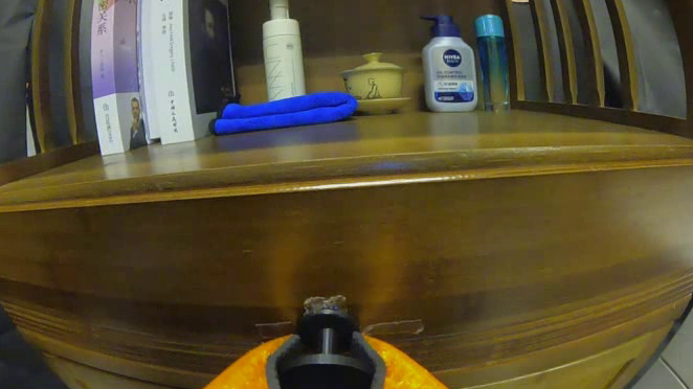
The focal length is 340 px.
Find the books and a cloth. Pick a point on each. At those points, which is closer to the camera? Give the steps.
Books: pixel (164, 45), depth ~ 24.9 cm
Cloth: pixel (285, 112), depth ~ 30.7 cm
Depths: 24.9 < 30.7
Answer: books
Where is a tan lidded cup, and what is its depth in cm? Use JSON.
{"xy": [374, 78], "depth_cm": 35.1}
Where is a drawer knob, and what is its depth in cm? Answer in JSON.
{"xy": [325, 338], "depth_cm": 12.7}
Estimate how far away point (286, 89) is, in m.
0.346
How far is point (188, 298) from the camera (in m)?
0.144
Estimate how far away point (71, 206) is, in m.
0.134
